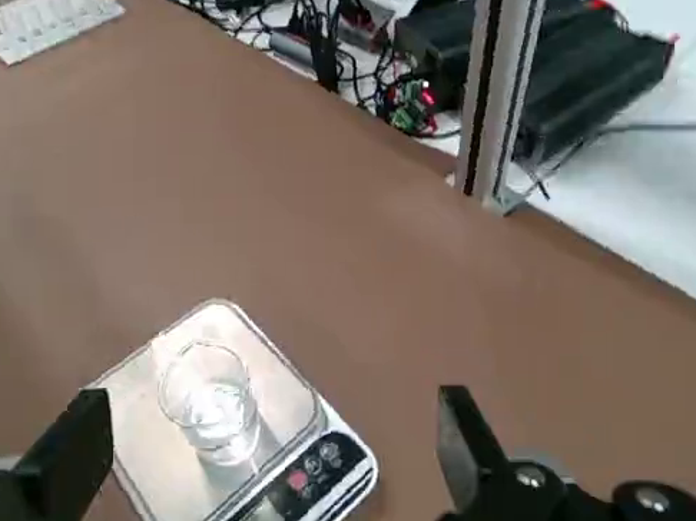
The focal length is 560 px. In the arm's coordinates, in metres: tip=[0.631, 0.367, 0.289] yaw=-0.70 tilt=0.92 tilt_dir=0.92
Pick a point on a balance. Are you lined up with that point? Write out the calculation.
Balance: pixel (229, 447)
Where the gripper would land if it went straight down: below the image
Error right in the image ~ -0.069 m
Error up in the image ~ 0.085 m
Image right, in the arm's axes = (cos(yaw), sin(yaw)) = (cos(-0.70), sin(-0.70)) = (0.765, -0.644)
Image up, in the arm's axes = (-sin(yaw), cos(yaw)) = (0.644, 0.765)
Move = error right * image right + error up * image up = -0.069 * (0.765, -0.644) + 0.085 * (0.644, 0.765) = (0.002, 0.109) m
New position = tip + move = (0.631, 0.367) + (0.002, 0.109) = (0.633, 0.476) m
Distance to move = sqrt(0.002**2 + 0.109**2) = 0.109 m
Lined up (within 0.02 m)? 0.109 >= 0.02, so no
